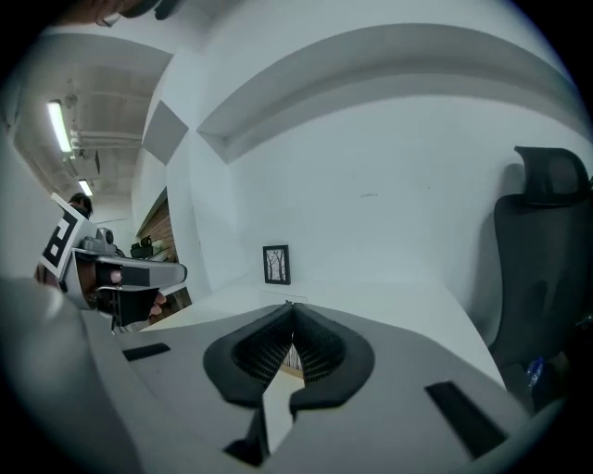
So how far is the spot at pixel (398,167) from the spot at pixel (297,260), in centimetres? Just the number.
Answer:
44.6
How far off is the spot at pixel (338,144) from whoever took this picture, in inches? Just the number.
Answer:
14.8
